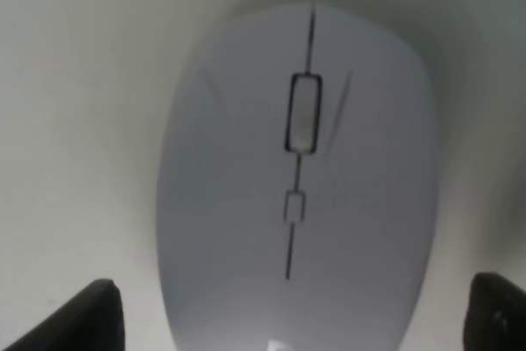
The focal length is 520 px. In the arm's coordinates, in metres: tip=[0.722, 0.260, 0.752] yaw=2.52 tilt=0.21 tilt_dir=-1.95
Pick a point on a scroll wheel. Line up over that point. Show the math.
Scroll wheel: at (304, 113)
Where the gripper would land: (287, 298)
Offset right in the picture ≈ 0.004 m
Offset up in the picture ≈ 0.044 m
Picture right, in the arm's axes = (cos(yaw), sin(yaw)) = (cos(2.52), sin(2.52)) = (-0.813, 0.582)
Picture up, in the arm's axes = (-sin(yaw), cos(yaw)) = (-0.582, -0.813)
Move = offset right × picture right + offset up × picture up = 0.004 × (-0.813, 0.582) + 0.044 × (-0.582, -0.813) = (-0.029, -0.033) m
Goal = tip + move = (0.722, 0.260) + (-0.029, -0.033) = (0.693, 0.227) m
Length of the move = √((-0.029)² + (-0.033)²) = 0.044 m
Lined up to begin with (within 0.02 m)? 0.044 ≥ 0.02, so no
